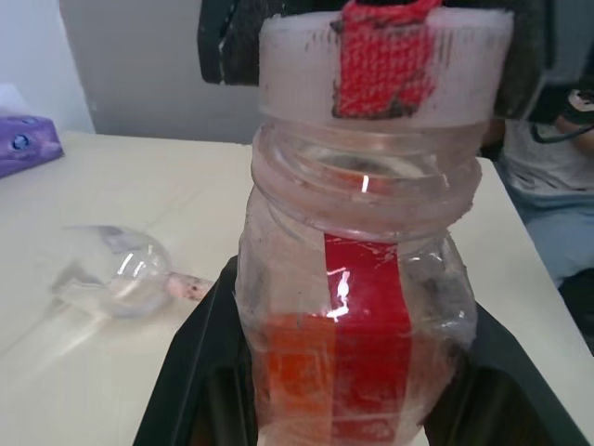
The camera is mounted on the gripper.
sensor-to-pixel (578,267) distance = 82.2 cm.
pixel (446,373)/pixel (101,350) closer to camera = Pixel (446,373).
farther from lens, pixel (174,205) or pixel (107,253) = Pixel (174,205).
pixel (156,331) camera distance = 26.7 cm.
camera depth of pixel (89,335) = 26.6 cm.
